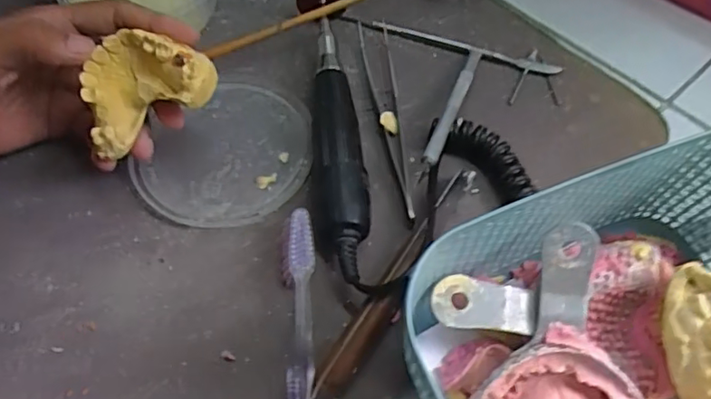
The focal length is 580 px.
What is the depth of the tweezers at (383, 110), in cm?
35.0
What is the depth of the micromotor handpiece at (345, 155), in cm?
32.3
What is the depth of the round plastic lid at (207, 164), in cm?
33.2
